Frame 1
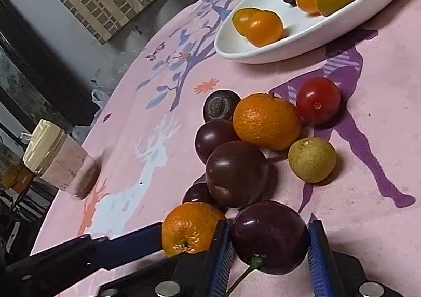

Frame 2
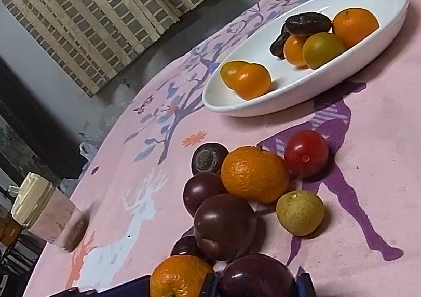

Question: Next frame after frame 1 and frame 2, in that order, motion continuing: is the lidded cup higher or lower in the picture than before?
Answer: lower

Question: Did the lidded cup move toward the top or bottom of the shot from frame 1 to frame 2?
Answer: bottom

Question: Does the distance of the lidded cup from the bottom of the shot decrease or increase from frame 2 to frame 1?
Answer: increase

